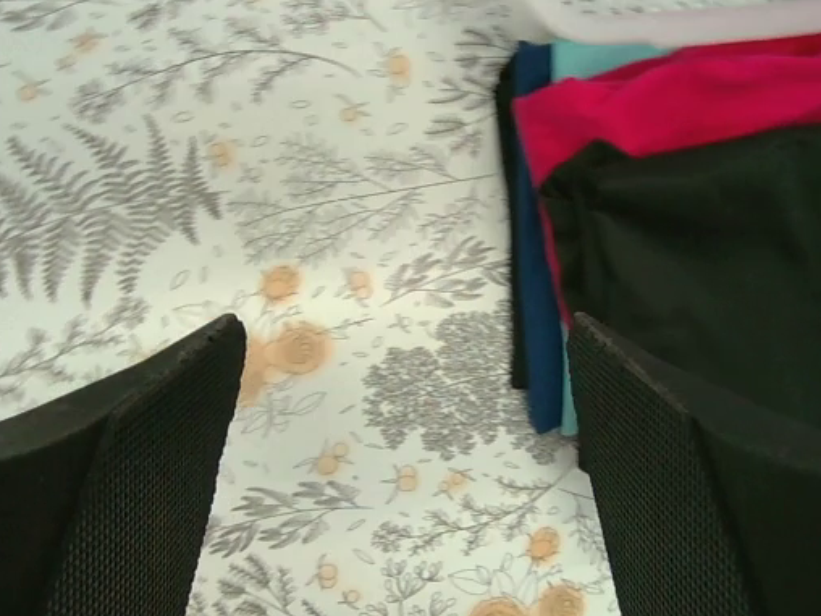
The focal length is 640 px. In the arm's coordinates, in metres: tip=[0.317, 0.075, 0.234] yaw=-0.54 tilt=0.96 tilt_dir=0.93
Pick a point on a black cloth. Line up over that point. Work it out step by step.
Black cloth: pixel (758, 262)
Going straight down, the gripper lands at: (351, 311)
Error right in the picture ≈ 0.191 m
Error up in the picture ≈ 0.025 m
Picture right, in the arm's axes = (cos(yaw), sin(yaw)) = (cos(-0.54), sin(-0.54)) = (0.858, -0.514)
Picture up, in the arm's axes = (-sin(yaw), cos(yaw)) = (0.514, 0.858)
Move = error right × picture right + error up × picture up = 0.191 × (0.858, -0.514) + 0.025 × (0.514, 0.858) = (0.177, -0.077) m
New position = tip + move = (0.317, 0.075) + (0.177, -0.077) = (0.494, -0.002) m
Length of the move = √(0.177² + (-0.077)²) = 0.193 m
Lined up to begin with (within 0.02 m)? 0.193 ≥ 0.02, so no
